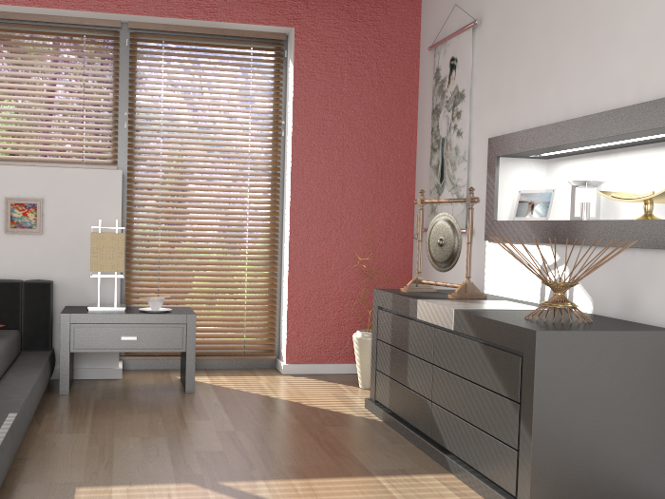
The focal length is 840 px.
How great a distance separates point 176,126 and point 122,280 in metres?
1.00

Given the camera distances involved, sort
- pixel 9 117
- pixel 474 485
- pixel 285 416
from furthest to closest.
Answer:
pixel 9 117, pixel 285 416, pixel 474 485

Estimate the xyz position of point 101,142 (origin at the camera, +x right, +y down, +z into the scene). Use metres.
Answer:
(-1.39, -0.64, 5.03)

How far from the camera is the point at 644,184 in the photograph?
3.43 meters

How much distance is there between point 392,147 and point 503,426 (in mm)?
2784

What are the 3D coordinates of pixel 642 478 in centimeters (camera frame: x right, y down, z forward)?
(98, 72, 268)

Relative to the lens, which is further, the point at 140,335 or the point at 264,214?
the point at 264,214

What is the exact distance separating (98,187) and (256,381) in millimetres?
1431

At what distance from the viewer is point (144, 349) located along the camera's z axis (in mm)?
4406

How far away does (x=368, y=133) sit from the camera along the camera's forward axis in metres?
5.24

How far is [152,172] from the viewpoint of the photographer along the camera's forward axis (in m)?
5.15

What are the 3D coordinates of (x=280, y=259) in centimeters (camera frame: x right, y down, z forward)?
(-33, 7, 534)

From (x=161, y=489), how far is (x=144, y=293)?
247 cm

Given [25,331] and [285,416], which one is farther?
[25,331]

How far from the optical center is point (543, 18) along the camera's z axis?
3761mm

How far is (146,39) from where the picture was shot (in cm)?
508

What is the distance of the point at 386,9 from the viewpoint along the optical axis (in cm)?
524

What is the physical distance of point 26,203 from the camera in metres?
4.66

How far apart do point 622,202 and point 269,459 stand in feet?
5.92

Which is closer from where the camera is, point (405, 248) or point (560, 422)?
point (560, 422)

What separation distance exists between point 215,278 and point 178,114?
1025mm

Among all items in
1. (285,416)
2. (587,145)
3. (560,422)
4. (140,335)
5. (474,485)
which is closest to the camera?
(560,422)

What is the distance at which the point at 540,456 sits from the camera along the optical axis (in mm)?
2593
